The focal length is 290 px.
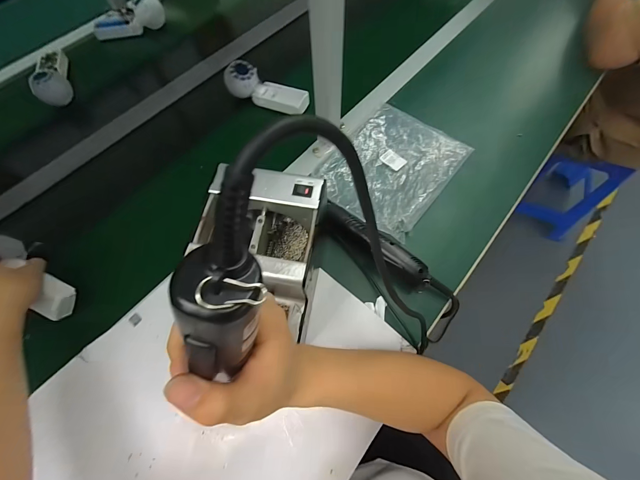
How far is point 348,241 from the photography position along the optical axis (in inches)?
16.73

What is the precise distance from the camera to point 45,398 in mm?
358

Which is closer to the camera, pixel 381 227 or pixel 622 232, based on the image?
pixel 381 227

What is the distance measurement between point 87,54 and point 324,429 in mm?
925

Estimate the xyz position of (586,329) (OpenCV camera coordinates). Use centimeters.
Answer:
(144.8, 48.8, 155.7)

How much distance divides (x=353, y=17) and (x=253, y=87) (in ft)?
1.296

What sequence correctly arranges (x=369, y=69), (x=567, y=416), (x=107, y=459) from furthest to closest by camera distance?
(x=567, y=416), (x=369, y=69), (x=107, y=459)

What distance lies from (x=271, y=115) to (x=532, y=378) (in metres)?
2.137

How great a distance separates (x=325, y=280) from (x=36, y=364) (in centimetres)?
46.1

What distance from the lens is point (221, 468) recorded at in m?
0.331

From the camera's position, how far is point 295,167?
1.601 feet

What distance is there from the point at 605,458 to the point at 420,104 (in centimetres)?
198.6

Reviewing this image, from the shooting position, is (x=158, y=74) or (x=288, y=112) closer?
(x=288, y=112)

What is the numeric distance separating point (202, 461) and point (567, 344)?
2.022 metres

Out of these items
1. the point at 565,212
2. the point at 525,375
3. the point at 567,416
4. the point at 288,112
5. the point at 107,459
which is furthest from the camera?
the point at 525,375

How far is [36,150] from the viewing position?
929mm

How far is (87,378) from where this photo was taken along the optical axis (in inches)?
14.02

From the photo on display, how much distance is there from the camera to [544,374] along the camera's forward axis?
170.7 cm

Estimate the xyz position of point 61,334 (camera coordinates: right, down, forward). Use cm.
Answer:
(-42.5, 15.4, 47.0)

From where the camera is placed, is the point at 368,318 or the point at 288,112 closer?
the point at 368,318

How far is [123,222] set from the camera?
508 millimetres

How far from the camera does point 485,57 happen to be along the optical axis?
2.259 ft

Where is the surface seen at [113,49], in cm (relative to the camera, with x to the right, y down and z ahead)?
(-50.7, -46.8, 70.5)
